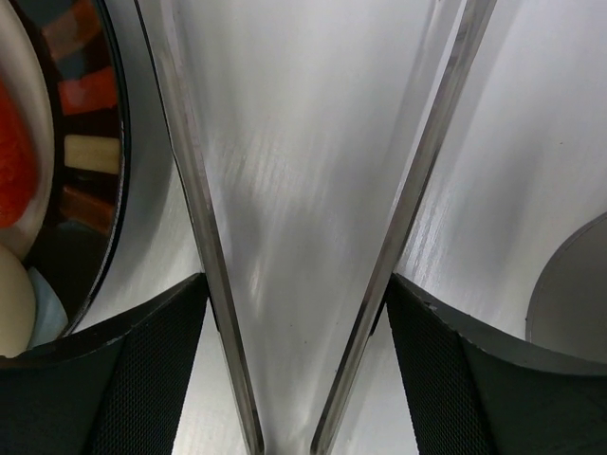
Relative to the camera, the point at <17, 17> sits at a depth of 12 centimetres.
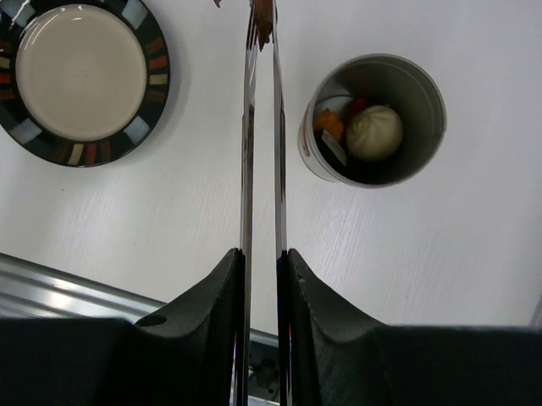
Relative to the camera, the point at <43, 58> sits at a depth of 40 centimetres.
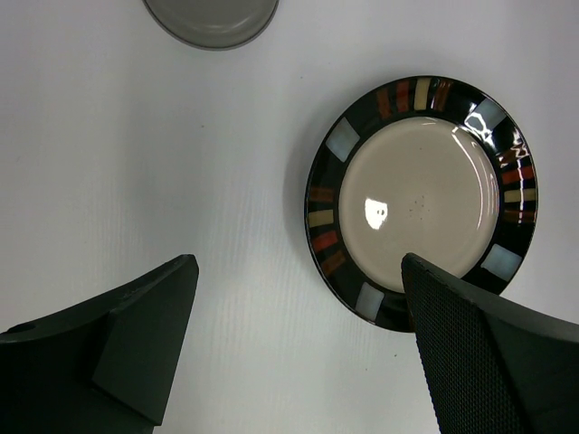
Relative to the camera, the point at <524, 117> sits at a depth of 34 centimetres.
